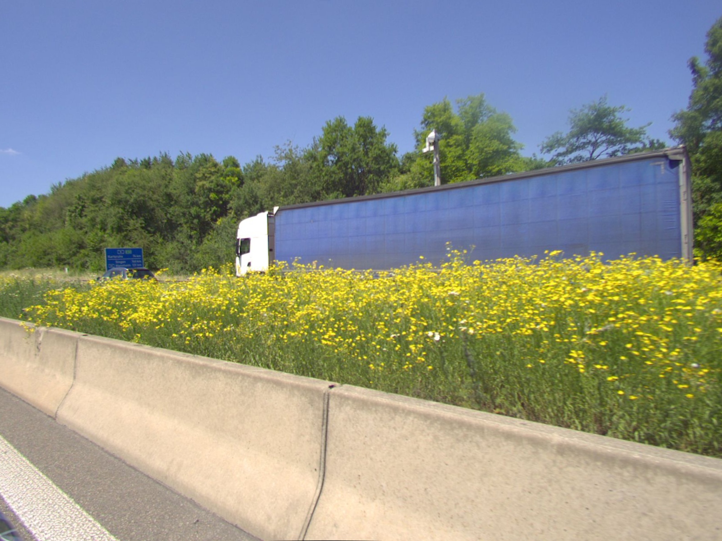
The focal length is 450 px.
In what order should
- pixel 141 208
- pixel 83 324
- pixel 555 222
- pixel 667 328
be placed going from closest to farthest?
pixel 667 328 → pixel 83 324 → pixel 555 222 → pixel 141 208

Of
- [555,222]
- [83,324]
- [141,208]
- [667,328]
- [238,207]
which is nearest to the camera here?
[667,328]

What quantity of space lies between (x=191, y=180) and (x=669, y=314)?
65825 millimetres

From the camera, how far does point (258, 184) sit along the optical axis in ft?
192

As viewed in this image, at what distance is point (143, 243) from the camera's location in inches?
2442

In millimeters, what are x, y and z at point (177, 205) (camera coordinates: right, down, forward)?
(-29712, -10171, 70732)

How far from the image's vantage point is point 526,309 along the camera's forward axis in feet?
8.78

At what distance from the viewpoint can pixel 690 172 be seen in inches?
412

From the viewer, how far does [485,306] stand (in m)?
2.74

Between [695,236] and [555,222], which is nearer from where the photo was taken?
[695,236]

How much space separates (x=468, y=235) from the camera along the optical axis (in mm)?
13556

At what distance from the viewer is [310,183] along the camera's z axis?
4912cm

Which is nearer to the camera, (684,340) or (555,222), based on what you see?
(684,340)

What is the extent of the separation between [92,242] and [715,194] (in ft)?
275

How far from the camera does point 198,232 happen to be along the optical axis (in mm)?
67841

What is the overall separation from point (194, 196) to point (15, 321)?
61.1m

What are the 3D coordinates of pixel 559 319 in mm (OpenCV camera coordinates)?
(1002, 240, 2367)

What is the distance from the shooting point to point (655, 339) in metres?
2.11

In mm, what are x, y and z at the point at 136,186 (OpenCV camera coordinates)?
(-34695, -12700, 67283)

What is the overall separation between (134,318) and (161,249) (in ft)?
201

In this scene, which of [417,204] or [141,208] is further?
[141,208]

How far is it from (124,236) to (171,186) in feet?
34.9

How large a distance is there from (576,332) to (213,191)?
61.4 meters
